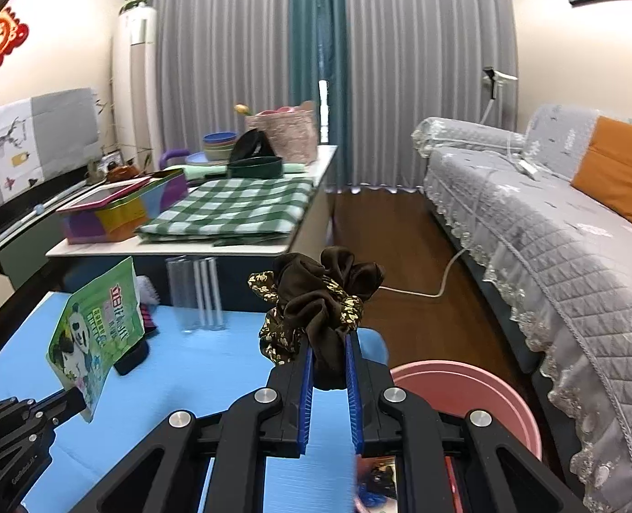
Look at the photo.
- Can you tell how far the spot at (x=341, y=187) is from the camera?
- Somewhere near 83.8in.
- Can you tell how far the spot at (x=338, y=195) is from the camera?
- Somewhere near 78.9in.
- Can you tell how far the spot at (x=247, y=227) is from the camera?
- Somewhere near 14.4in.
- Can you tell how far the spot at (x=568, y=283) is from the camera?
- Somewhere near 14.7in.
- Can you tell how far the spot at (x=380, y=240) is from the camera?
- Somewhere near 51.2in.
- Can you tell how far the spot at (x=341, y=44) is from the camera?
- Somewhere near 63.6in.
